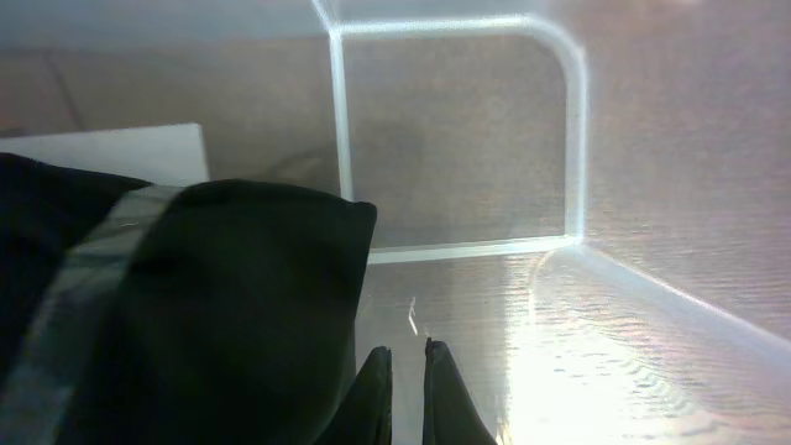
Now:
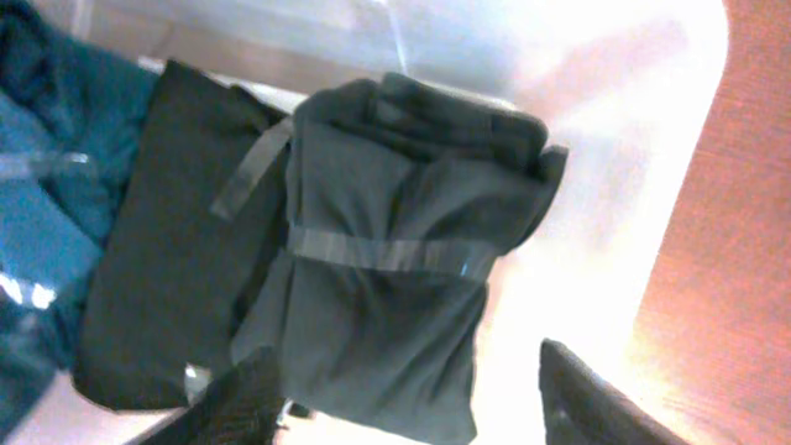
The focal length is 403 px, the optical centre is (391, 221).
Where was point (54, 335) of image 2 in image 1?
out of view
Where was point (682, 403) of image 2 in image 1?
out of view
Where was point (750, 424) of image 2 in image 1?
out of view
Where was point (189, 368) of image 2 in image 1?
out of view
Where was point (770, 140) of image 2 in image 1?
out of view
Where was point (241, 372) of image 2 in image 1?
on the gripper
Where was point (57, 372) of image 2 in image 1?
out of view
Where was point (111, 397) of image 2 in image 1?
out of view
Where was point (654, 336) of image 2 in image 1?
out of view
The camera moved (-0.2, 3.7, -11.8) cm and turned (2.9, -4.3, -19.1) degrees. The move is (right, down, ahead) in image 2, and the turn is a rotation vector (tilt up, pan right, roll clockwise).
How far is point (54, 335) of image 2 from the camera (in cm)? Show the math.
In image 1: out of view, so can't triangulate
Depth by eye: about 21.4 cm
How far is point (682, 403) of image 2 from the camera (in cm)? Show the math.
In image 1: out of view, so can't triangulate
Depth by eye: about 25.7 cm
